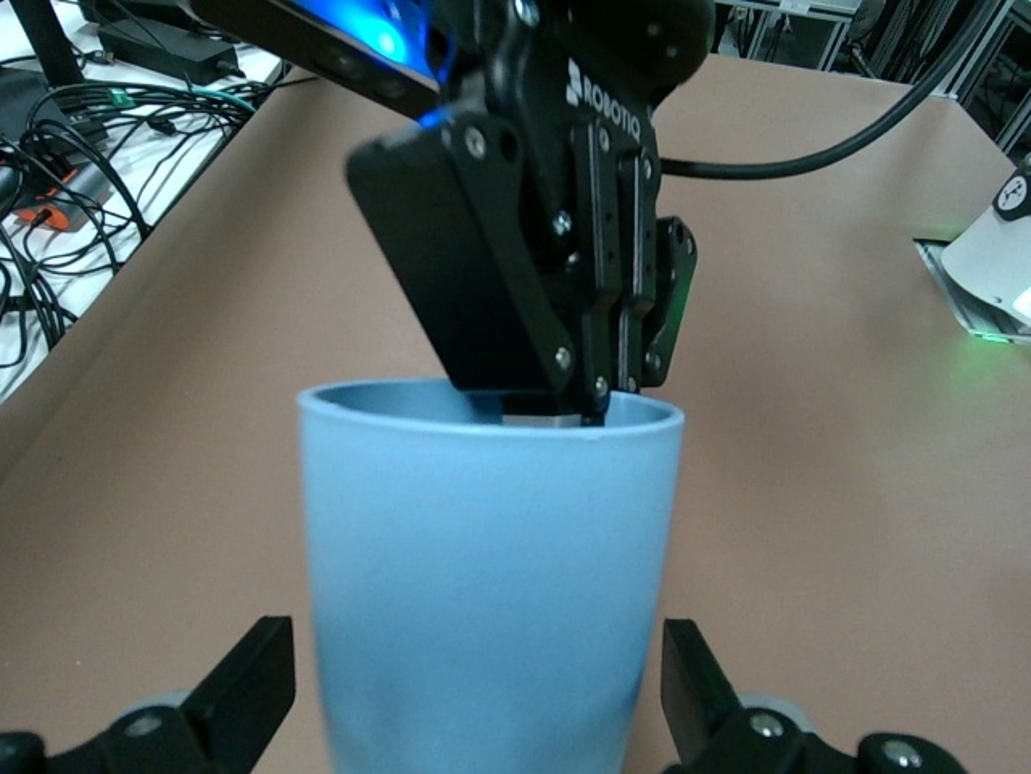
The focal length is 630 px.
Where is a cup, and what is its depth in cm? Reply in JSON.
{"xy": [485, 552], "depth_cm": 12.6}
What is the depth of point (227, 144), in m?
0.81
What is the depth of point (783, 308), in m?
0.70
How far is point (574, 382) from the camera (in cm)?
16.6
